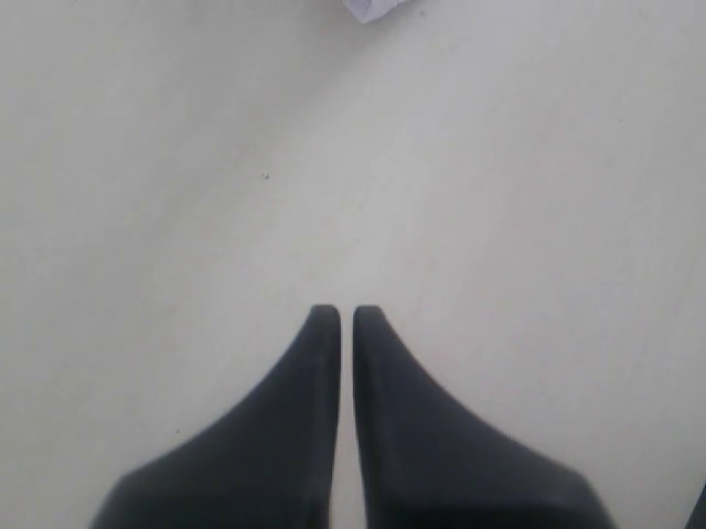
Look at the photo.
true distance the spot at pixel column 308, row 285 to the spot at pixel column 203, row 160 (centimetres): 11
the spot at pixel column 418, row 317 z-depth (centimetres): 38
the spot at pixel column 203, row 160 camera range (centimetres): 37
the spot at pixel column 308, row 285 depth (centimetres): 37
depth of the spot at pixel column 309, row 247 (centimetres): 37
